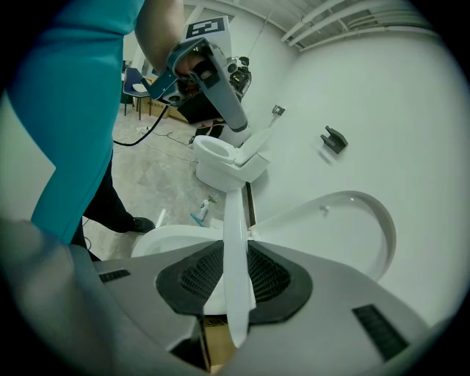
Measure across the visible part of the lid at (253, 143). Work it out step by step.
True size ~ 46.0 cm
Edge pixels: (235, 163), (269, 128)
Apparent size = sqrt((269 - 235)**2 + (163 - 128)**2) = 49 px
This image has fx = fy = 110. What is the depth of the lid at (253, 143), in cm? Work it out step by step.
Distance from the camera = focal length * true size / apparent size = 110 * 46.0 / 49 = 103.3 cm
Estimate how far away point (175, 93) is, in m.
0.120
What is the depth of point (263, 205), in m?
1.104
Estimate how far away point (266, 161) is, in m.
0.972
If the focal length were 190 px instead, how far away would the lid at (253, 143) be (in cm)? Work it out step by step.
Distance from the camera = focal length * true size / apparent size = 190 * 46.0 / 49 = 178.4 cm
